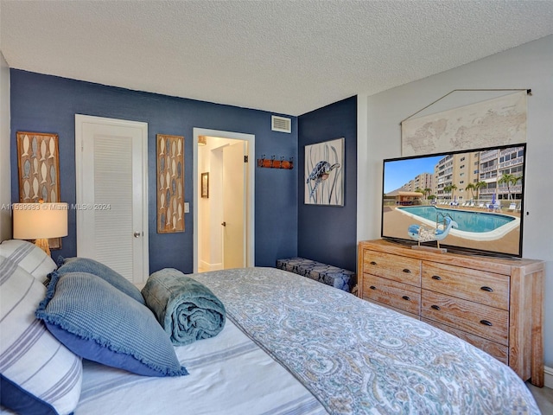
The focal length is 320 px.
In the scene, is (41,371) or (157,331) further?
(157,331)

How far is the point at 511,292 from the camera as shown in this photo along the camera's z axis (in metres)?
2.12

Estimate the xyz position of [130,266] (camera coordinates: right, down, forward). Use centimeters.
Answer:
(-163, 66, 357)

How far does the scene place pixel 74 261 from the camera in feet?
5.13

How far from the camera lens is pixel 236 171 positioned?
4551 mm

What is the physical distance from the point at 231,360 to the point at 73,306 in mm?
557

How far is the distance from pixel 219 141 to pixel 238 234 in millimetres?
1613

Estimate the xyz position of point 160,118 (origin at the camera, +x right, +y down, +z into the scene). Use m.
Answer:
(-1.34, -1.02, 3.69)

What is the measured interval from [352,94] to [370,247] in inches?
70.4

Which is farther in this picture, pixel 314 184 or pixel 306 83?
pixel 314 184

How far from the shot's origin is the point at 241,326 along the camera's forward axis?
1.48 metres

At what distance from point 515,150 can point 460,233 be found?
2.35ft

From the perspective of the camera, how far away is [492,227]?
2.40 m

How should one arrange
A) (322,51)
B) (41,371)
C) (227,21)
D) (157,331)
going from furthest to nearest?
1. (322,51)
2. (227,21)
3. (157,331)
4. (41,371)

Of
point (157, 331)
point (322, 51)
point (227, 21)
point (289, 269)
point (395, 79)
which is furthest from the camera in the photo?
point (289, 269)

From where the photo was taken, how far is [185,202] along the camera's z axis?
3844 mm

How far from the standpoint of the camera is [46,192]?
314cm

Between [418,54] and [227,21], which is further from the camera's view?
[418,54]

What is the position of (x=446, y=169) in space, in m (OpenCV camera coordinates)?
(1.44, -0.32, 2.72)

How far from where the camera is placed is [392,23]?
2158mm

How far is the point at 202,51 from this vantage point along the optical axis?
2566mm

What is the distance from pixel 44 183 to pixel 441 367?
357 cm

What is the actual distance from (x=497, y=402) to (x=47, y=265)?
2022mm
